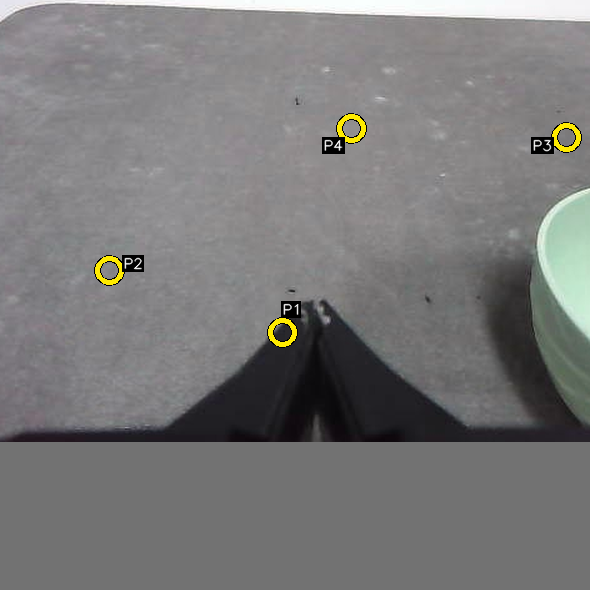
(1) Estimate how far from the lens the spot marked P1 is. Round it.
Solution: 11 cm.
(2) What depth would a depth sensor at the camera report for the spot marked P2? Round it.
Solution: 32 cm.
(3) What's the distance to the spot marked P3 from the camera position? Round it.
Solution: 47 cm.
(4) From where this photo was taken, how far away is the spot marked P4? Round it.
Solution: 47 cm.
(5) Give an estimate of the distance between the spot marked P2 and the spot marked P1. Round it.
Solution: 23 cm.
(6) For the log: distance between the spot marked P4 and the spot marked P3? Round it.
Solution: 18 cm.
